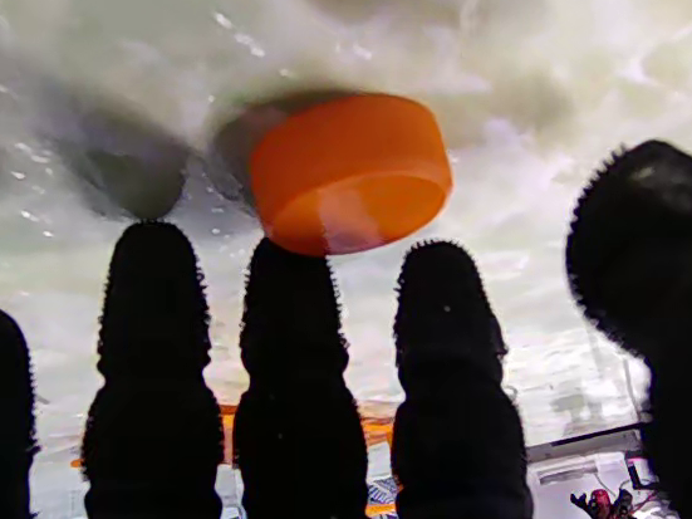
Estimate depth: the cap near 349,169. around 103 millimeters
Quick one: depth of the spot at pixel 48,445? around 311 millimeters
Range to the spot at pixel 65,97? around 95 millimeters
Under 50 millimeters from the camera, the spot at pixel 673,11? no
Relative to the spot at pixel 352,201, how far back does the spot at pixel 508,151 sit? around 30 millimeters
Tell me how far into the scene the spot at pixel 18,161 sits, measured from the camera. around 105 millimeters
Can you tell if the spot at pixel 142,122 is more than 46 millimeters away from the camera? yes
